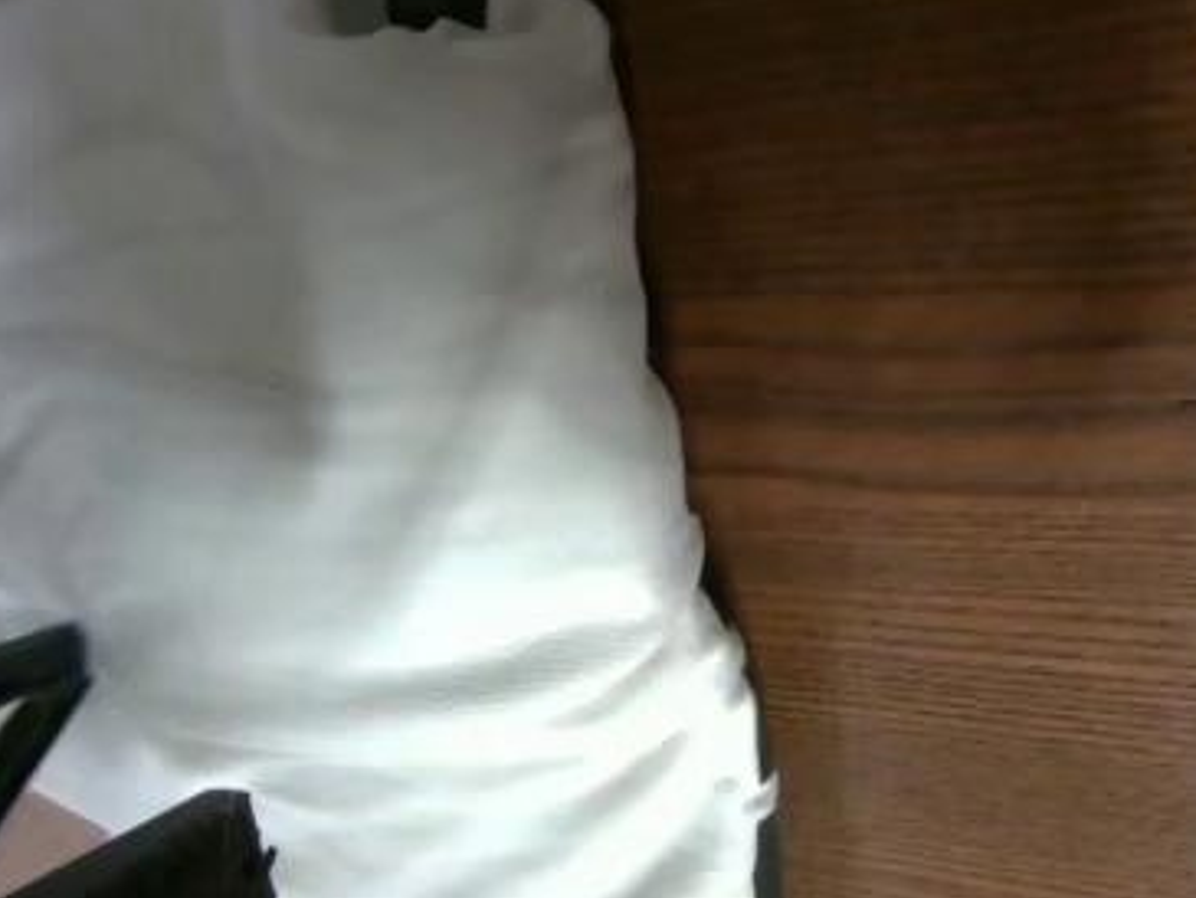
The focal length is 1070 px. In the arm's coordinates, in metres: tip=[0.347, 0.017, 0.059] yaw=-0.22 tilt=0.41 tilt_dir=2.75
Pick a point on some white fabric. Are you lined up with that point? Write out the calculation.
White fabric: at (181, 286)
Going straight down, the gripper lands at: (949, 549)
Error right in the image ≈ -0.111 m
Error up in the image ≈ 0.036 m
Image right, in the arm's axes = (cos(yaw), sin(yaw)) = (cos(-0.22), sin(-0.22)) = (0.976, -0.218)
Image up, in the arm's axes = (-sin(yaw), cos(yaw)) = (0.218, 0.976)
Move = error right * image right + error up * image up = -0.111 * (0.976, -0.218) + 0.036 * (0.218, 0.976) = (-0.100, 0.059) m
Goal = tip + move = (0.347, 0.017) + (-0.100, 0.059) = (0.247, 0.076) m
Distance to move = sqrt((-0.100)^2 + 0.059^2) = 0.116 m
Lined up (within 0.02 m)? 0.116 >= 0.02, so no
